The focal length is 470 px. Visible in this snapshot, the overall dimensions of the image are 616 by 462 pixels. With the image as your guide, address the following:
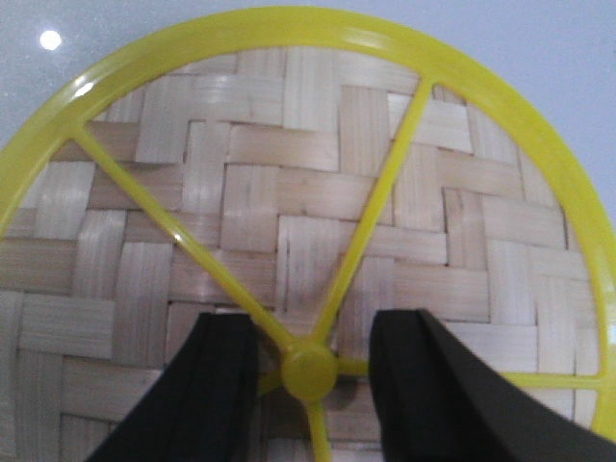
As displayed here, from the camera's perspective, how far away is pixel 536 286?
147mm

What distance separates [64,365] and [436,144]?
0.413ft

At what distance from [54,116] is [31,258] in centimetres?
4.3

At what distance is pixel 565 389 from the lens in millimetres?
146

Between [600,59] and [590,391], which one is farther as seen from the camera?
[600,59]

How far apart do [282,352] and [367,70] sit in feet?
0.296

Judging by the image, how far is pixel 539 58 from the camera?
18.2 cm

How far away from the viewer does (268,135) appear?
14.2cm

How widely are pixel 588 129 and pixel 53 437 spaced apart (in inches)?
8.15

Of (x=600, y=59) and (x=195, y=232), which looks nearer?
(x=195, y=232)

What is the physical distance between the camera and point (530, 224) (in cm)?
15.0

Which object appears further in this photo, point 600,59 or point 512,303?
point 600,59

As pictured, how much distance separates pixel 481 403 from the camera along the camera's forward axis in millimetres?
76

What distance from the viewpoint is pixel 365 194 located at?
138 mm

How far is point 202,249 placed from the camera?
0.132 meters

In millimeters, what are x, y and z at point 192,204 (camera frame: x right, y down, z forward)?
(-32, -4, 136)

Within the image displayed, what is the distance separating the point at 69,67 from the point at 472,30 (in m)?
0.147

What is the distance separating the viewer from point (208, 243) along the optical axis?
133mm

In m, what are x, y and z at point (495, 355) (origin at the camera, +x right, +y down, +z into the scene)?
(0.055, 0.039, 0.138)

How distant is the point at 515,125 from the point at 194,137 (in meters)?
0.103

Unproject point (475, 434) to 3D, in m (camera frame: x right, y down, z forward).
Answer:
(0.026, 0.033, 0.074)
